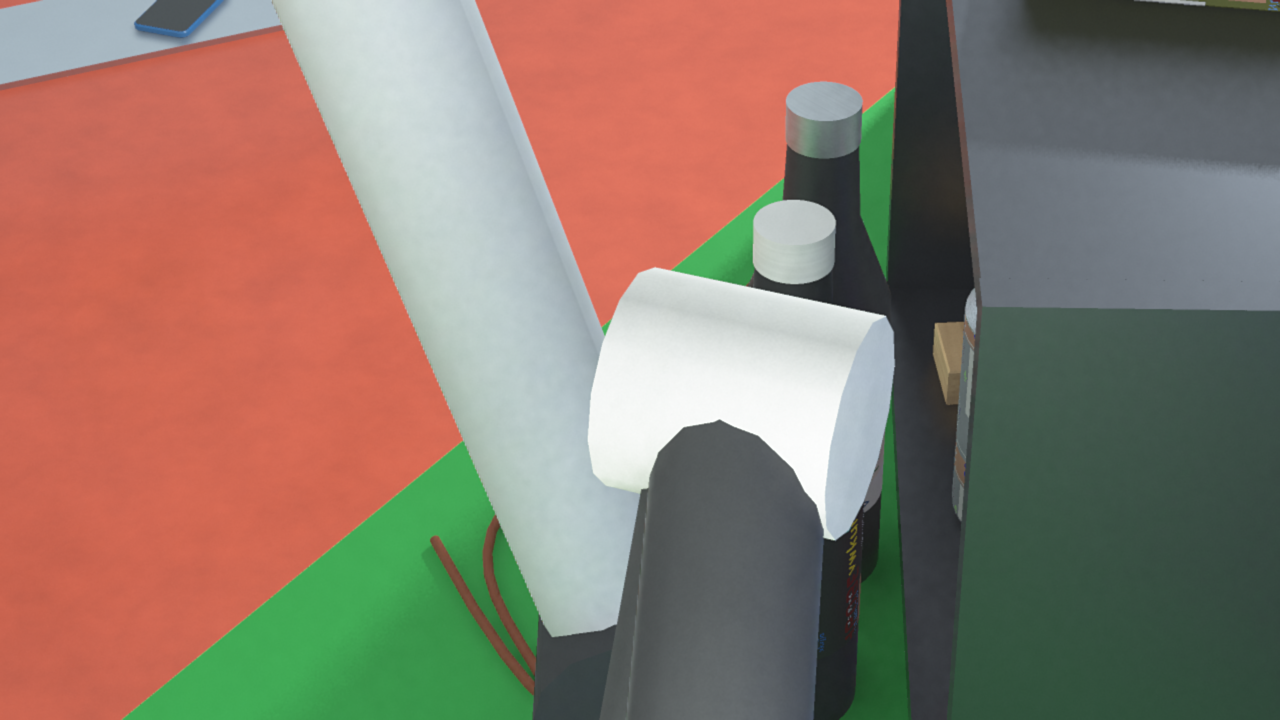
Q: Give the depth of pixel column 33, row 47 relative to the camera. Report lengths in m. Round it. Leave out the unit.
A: 3.1
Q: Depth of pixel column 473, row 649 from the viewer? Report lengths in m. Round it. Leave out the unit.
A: 1.1
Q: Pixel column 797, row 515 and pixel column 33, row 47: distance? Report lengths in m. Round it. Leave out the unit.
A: 2.6
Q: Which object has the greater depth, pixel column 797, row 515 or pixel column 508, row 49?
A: pixel column 508, row 49
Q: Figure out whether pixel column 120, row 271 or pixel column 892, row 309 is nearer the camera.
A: pixel column 892, row 309
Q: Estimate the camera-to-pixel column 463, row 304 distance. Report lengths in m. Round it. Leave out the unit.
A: 0.8
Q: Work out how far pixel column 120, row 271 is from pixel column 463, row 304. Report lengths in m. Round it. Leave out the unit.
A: 2.0
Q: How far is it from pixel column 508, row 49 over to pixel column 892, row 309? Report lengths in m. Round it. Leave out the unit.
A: 1.8
